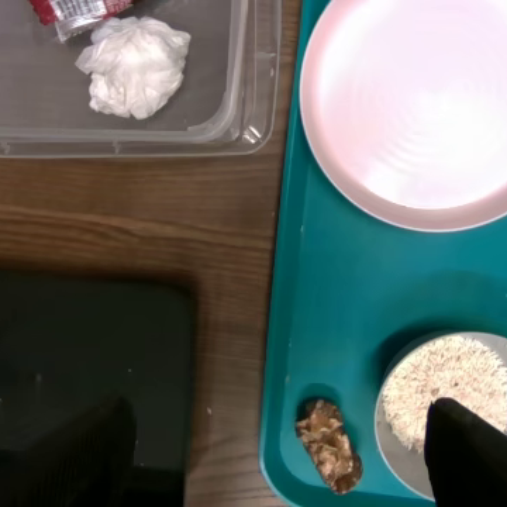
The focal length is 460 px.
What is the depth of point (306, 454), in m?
0.357
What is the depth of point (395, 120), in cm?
32.1
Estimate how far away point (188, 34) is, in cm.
31.3
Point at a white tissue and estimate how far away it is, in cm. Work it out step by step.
Position in the image: (134, 57)
Edges: (80, 55), (182, 77)
Span in pixels = √((182 - 80)² + (77 - 55)²) = 104 px
Physical span ≈ 7.1 cm
Depth = focal length · physical span / span in pixels = 460 · 7.1 / 104 = 31.4 cm
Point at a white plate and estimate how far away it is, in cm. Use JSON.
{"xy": [444, 85], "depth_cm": 31.7}
